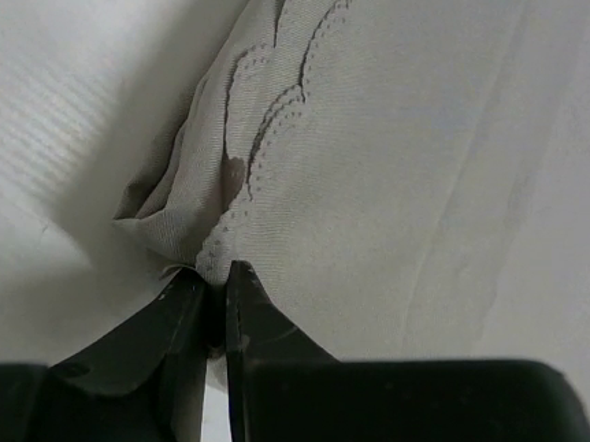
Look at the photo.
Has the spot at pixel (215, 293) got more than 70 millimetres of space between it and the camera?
Yes
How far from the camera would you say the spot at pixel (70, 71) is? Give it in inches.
The depth is 4.9 inches.
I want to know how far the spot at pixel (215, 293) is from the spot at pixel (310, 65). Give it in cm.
The distance is about 7.7 centimetres.
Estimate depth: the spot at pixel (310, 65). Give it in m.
The camera is 0.165 metres from the spot at pixel (310, 65).
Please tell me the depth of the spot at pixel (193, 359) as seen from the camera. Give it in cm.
Looks like 10.6 centimetres.
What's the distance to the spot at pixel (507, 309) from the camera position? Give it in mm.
It's roughly 271 millimetres from the lens.
